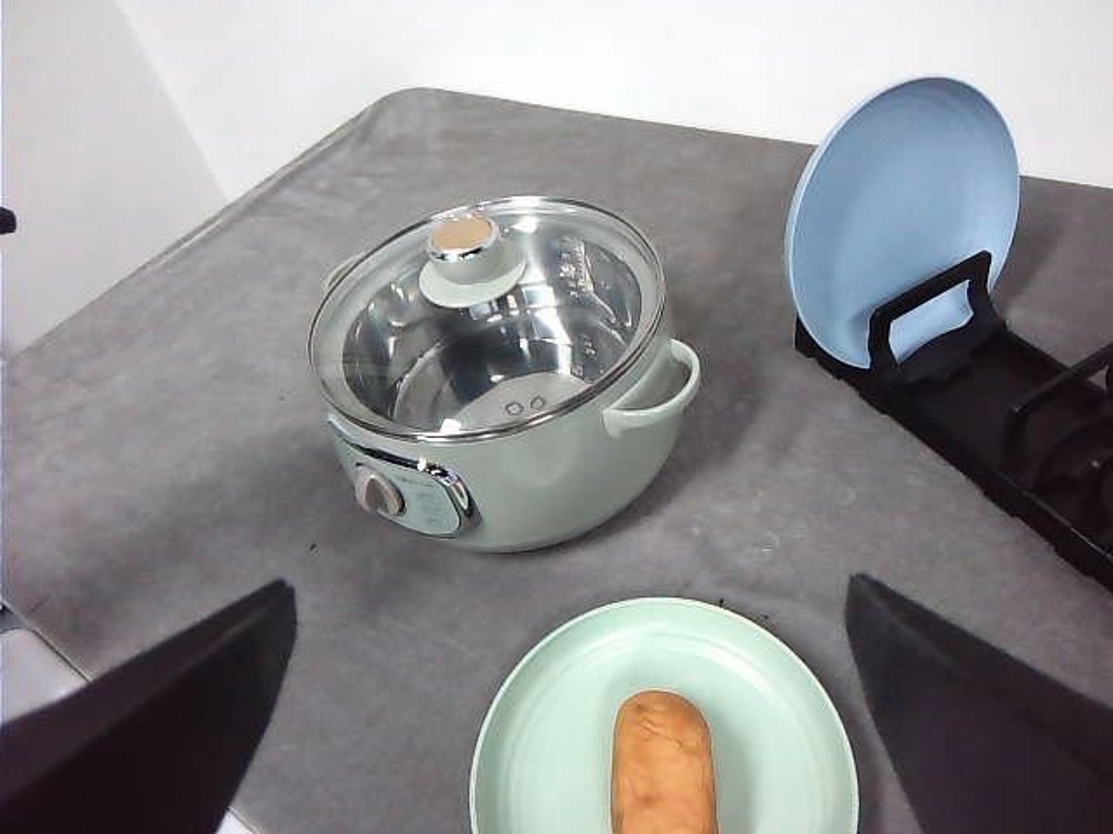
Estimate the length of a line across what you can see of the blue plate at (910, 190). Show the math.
Real size ≈ 19.3 cm
Opposite edges: (789, 283), (1011, 139)
Apparent size = sqrt((1011 - 789)^2 + (283 - 139)^2) = 265 px
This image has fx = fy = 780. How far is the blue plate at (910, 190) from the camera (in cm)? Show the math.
Distance = focal length * real size / apparent size = 780 * 19.3 / 265 = 56.8 cm
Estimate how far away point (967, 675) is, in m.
0.087
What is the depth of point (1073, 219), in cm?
67.9
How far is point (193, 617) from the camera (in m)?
0.561
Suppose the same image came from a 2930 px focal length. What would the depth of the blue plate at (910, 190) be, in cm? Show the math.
Distance = focal length * real size / apparent size = 2930 * 19.3 / 265 = 213.4 cm
